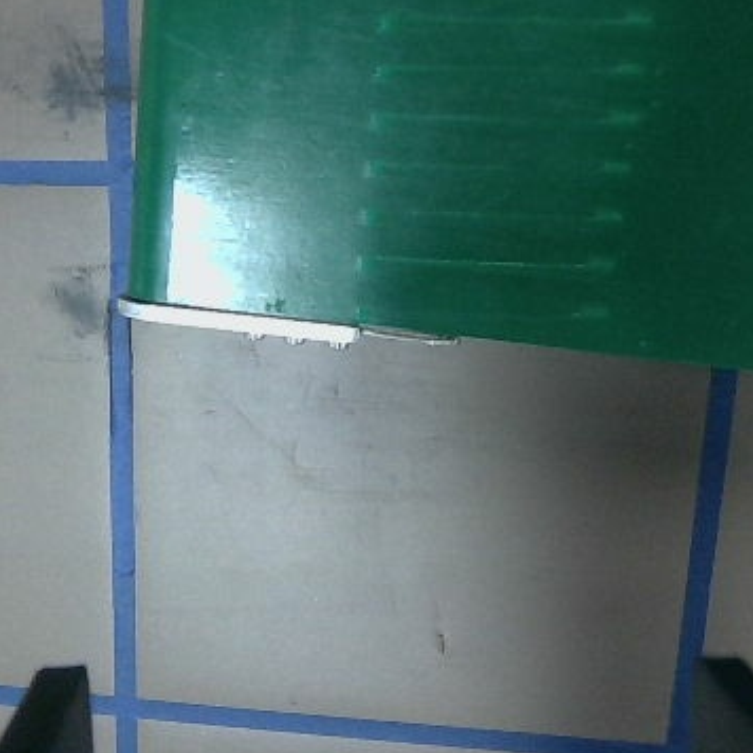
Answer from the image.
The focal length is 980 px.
Along where the gripper points, the separation between its tips and the green conveyor belt is 0.154 m.
The gripper is lined up with the green conveyor belt once it moves 0.076 m to the right and 0.113 m up.
